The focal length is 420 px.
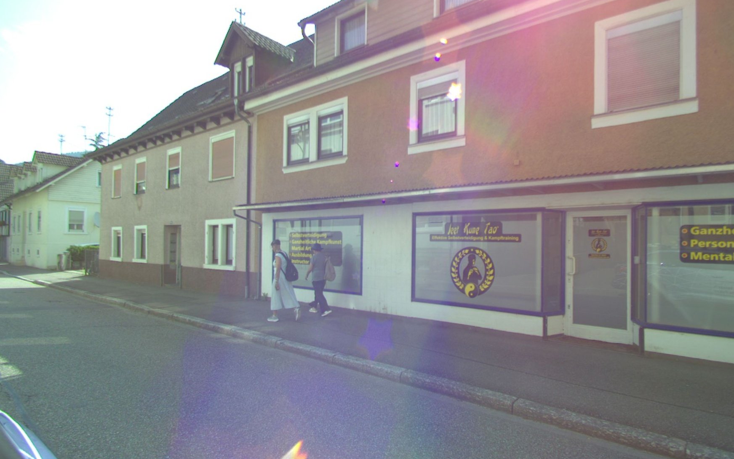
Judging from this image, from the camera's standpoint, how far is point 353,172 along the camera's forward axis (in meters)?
9.40

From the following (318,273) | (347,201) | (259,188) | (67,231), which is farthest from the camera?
(67,231)

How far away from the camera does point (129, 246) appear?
57.2 ft

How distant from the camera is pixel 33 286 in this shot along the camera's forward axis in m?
18.4

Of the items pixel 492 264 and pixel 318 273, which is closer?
pixel 492 264

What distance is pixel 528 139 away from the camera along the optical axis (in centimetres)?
695

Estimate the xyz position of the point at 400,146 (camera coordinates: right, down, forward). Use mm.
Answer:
(673, -1641, 8557)

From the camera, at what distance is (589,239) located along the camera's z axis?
22.4ft

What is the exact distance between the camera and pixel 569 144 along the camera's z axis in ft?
21.4

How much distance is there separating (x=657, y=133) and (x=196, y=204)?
1258cm

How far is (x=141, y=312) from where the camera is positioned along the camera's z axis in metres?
10.9

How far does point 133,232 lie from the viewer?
1724cm

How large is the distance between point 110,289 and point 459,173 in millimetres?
13734

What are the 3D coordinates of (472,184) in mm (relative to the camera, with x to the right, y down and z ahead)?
(1877, -779, 7522)

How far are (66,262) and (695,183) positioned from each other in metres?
29.4

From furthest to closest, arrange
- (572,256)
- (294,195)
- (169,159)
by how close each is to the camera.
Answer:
(169,159) → (294,195) → (572,256)

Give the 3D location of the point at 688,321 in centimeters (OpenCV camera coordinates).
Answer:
(429, 119, 561)

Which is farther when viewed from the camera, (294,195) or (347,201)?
(294,195)

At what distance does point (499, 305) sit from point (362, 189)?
3.73m

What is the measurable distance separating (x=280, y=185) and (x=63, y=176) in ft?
77.6

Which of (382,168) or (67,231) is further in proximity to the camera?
(67,231)

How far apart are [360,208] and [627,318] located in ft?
17.3

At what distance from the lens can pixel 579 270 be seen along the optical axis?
270 inches
